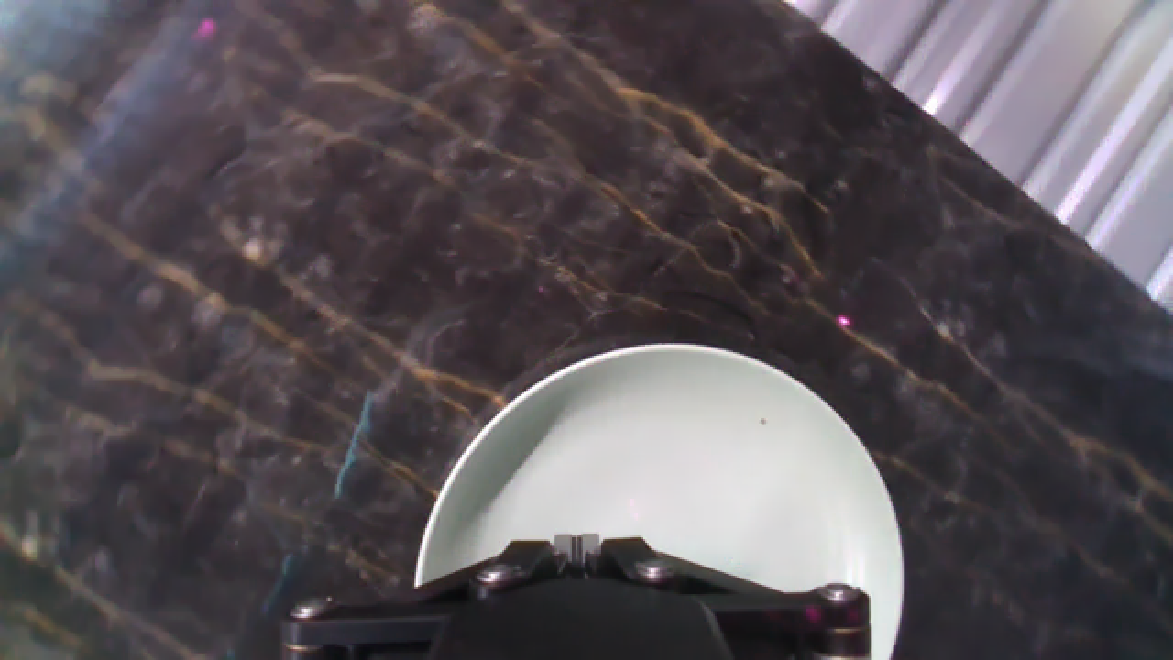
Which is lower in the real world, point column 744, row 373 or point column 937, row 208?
Point column 937, row 208
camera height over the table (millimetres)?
Around 345 millimetres
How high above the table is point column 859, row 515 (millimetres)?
Around 19 millimetres
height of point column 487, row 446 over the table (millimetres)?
Around 24 millimetres
